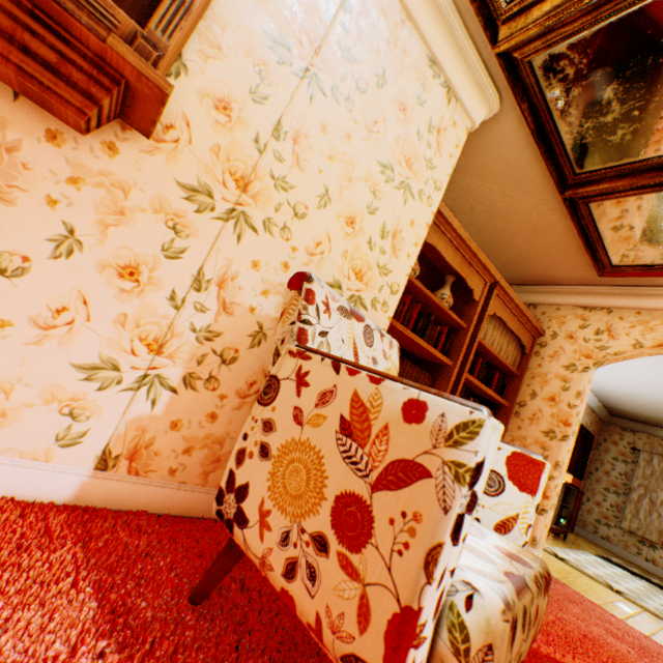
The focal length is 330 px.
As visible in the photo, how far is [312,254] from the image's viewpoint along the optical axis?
5.78ft

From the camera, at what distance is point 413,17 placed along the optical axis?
6.34 ft

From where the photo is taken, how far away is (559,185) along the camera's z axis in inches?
110

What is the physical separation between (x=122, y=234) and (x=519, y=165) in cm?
308

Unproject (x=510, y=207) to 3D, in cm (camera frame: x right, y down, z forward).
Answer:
(181, -125, 336)

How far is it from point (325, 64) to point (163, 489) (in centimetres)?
217

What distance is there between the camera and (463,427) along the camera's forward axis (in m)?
0.69

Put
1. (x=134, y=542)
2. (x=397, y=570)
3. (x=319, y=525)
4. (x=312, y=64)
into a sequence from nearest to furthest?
(x=397, y=570) < (x=319, y=525) < (x=134, y=542) < (x=312, y=64)

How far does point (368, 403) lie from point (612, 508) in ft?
35.7

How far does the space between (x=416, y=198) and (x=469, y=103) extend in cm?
83

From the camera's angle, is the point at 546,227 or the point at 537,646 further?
the point at 546,227

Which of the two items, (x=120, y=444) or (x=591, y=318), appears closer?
(x=120, y=444)

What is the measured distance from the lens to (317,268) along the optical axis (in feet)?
5.88

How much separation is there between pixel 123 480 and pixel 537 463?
165 cm

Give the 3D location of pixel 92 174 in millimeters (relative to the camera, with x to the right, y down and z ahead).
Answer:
(-853, -561, 1185)

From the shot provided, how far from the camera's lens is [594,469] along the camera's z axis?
28.7ft

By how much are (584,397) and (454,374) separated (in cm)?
188

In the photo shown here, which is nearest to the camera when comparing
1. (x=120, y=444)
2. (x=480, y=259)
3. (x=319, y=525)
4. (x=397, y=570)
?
(x=397, y=570)

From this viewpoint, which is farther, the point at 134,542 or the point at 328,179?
the point at 328,179

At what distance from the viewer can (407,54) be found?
1.98 metres

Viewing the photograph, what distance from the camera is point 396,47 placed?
75.7 inches

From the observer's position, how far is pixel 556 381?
3.93 m

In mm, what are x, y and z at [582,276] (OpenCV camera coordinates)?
(2956, -652, 3900)
